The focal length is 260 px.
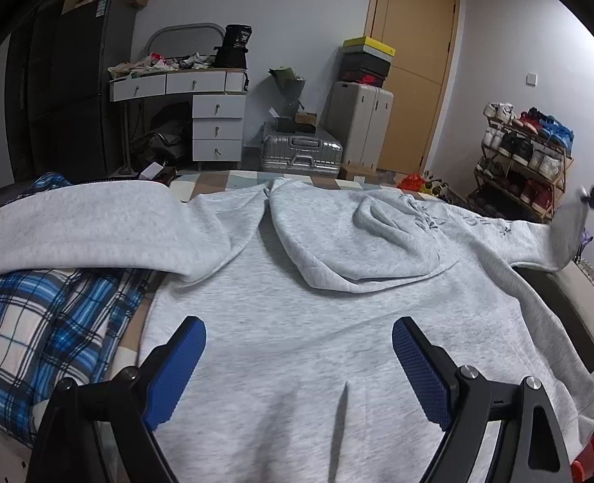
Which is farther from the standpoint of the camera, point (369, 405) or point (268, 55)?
point (268, 55)

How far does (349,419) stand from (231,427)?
0.077 meters

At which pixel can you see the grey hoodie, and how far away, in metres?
(298, 301), 0.249 metres

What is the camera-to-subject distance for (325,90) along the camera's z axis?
179.9 cm

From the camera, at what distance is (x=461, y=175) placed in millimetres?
1835

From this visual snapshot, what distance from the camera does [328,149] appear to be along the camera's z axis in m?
1.427

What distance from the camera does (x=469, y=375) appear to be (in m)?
0.061

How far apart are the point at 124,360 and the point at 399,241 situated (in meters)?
0.341

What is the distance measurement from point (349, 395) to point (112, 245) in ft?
0.709

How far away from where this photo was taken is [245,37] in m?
1.203

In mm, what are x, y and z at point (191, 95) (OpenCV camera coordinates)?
(-711, -996, 1434)

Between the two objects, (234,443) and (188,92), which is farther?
(188,92)

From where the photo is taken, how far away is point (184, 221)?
28.9cm

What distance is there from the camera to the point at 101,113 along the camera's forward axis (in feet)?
3.723

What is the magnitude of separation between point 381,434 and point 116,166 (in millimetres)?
1994

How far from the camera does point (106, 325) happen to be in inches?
5.50

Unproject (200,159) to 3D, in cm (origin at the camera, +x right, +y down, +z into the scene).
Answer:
(-63.6, -54.1, 154.7)

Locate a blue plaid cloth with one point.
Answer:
(44, 326)

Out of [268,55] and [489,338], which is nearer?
[489,338]
